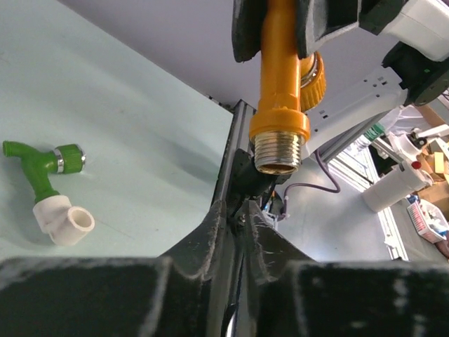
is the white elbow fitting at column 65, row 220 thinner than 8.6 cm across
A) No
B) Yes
B
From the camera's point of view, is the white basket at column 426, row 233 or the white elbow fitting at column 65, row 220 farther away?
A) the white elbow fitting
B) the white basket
B
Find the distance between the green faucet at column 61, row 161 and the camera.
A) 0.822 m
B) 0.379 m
B
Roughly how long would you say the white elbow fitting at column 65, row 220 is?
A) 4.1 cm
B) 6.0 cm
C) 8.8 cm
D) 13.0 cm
B
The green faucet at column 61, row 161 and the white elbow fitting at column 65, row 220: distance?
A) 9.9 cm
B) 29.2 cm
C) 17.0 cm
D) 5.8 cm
A
